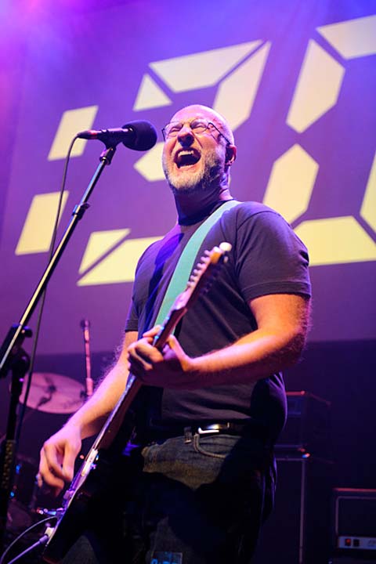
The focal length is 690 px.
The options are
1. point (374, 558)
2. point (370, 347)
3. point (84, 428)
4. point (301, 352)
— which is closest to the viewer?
point (301, 352)

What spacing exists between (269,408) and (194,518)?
0.37 m

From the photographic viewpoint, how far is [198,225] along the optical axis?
7.77 ft

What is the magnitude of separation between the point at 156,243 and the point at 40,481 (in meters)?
1.00

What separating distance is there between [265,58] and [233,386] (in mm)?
3398

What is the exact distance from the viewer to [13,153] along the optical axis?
5617 millimetres

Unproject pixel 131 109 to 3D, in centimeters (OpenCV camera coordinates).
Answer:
(-43, -130, 520)

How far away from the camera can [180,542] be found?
5.73 feet

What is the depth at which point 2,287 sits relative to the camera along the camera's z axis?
5.20 m

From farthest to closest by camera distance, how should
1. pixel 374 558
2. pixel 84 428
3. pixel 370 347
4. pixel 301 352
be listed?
pixel 370 347, pixel 374 558, pixel 84 428, pixel 301 352

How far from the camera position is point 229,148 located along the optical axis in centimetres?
265

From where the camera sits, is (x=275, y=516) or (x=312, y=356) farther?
(x=312, y=356)

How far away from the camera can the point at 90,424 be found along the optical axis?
2227 millimetres

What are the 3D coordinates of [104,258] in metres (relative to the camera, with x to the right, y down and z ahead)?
(-0.59, -0.16, 4.86)

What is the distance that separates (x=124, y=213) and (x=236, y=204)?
272 cm

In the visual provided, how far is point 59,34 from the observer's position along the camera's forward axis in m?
5.77

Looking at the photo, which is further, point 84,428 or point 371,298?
point 371,298

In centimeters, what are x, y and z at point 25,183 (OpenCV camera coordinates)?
(-129, -78, 546)

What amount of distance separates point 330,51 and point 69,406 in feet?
9.96

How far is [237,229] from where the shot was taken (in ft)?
6.99

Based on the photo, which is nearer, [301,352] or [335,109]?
[301,352]

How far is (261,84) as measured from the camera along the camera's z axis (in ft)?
15.5

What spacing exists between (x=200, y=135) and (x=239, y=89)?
7.69 ft
